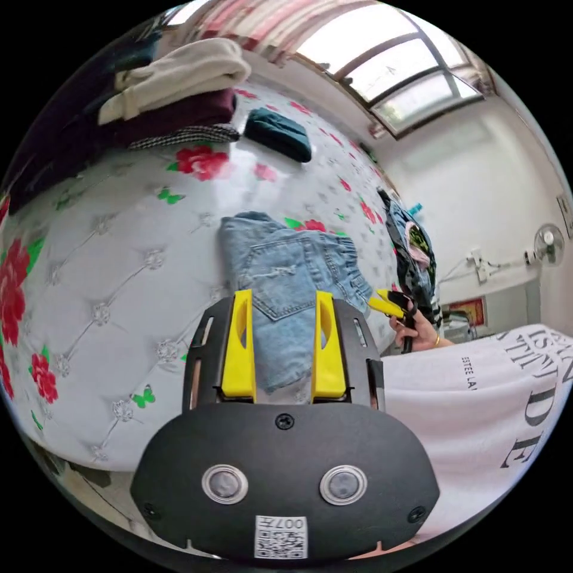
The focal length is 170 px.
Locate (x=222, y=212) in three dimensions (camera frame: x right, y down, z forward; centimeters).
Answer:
(-11.2, -13.6, 25.7)

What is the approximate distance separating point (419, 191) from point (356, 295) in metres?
1.79

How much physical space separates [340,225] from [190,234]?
40.6cm

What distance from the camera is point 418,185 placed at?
118.8 centimetres

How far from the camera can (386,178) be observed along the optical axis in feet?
4.38

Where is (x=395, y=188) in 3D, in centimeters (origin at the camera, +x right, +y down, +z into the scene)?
(111.9, -107.3, 134.0)

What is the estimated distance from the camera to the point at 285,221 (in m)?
0.33

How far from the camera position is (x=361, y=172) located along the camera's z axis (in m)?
0.84

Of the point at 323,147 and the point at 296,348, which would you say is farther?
the point at 323,147

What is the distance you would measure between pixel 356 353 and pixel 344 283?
262mm

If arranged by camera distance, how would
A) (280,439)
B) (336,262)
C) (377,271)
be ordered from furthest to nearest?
(377,271) → (336,262) → (280,439)

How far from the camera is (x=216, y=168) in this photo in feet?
0.88

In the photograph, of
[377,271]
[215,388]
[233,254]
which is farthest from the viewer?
[377,271]

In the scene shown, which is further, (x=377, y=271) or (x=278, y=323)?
(x=377, y=271)

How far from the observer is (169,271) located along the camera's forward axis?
192mm

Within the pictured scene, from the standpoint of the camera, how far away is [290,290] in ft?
0.83

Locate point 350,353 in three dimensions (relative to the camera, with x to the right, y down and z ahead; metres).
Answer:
(0.030, 0.030, 0.076)

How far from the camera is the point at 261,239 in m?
0.26

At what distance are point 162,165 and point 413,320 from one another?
630 millimetres

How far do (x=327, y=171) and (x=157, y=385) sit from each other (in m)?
0.76

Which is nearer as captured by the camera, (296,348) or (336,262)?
(296,348)

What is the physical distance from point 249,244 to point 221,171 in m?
0.19

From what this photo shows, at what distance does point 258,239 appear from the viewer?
25.8cm
